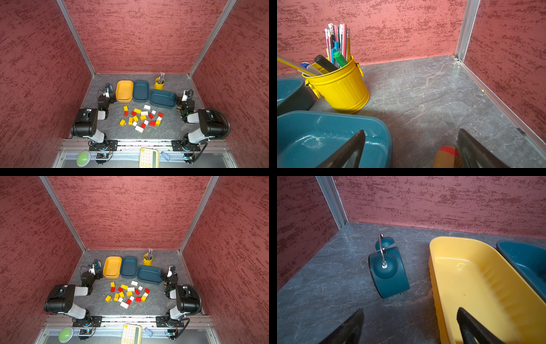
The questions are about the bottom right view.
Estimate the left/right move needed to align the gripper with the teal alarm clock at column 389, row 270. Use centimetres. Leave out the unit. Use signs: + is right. -2.9
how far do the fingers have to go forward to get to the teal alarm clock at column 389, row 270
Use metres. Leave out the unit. 0.055
